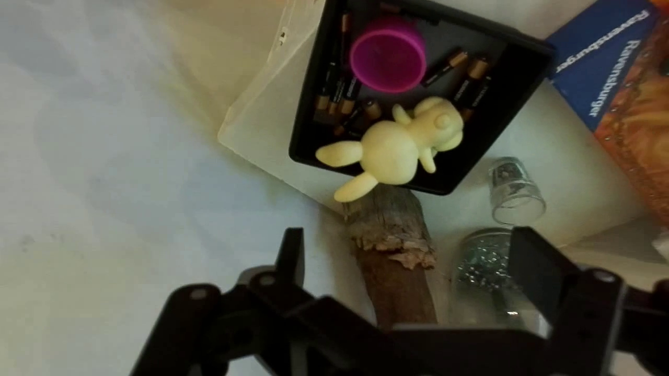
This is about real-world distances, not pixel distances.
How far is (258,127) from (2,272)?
23.1 centimetres

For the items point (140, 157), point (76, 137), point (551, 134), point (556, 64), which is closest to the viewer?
point (556, 64)

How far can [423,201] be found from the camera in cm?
48.8

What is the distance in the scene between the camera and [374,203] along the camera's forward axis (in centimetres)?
45.0

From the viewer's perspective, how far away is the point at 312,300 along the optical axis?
9.9 centimetres

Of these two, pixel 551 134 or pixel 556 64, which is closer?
pixel 556 64

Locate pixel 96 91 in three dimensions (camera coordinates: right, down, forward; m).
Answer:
(-0.216, -0.090, 0.345)

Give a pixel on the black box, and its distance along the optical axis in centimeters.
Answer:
(522,71), 30.4 centimeters

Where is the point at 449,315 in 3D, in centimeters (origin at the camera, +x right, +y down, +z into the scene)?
(15.9, 17.6, 54.0)

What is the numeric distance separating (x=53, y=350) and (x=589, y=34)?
42.5 cm

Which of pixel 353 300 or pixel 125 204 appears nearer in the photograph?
pixel 125 204

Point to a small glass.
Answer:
[515, 194]

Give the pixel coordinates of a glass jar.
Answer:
(483,271)

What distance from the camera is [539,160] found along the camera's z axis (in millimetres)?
424

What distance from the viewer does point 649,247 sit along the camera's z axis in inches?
18.17

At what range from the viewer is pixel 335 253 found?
47.8cm

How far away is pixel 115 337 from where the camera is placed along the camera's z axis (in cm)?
27.1

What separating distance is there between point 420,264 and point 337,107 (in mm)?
206

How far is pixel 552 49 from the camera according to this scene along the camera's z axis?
0.888ft

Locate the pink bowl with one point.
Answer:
(387, 60)

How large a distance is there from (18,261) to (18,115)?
11.5 cm
